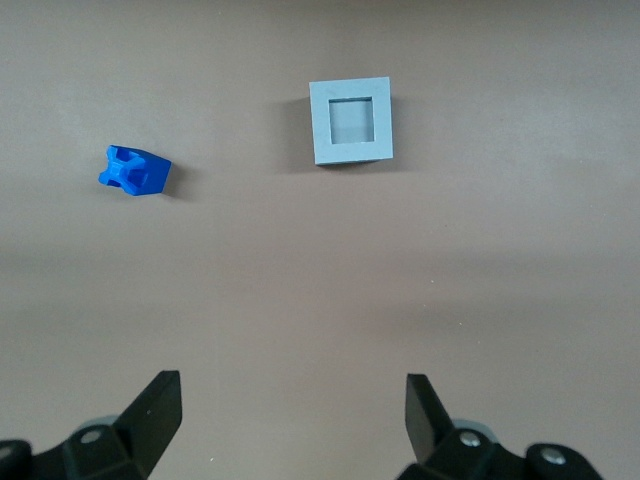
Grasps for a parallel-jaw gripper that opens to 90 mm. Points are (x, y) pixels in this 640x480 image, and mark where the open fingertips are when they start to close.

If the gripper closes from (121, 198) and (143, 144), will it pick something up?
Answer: Yes

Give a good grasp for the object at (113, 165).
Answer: [[120, 198], [144, 144]]

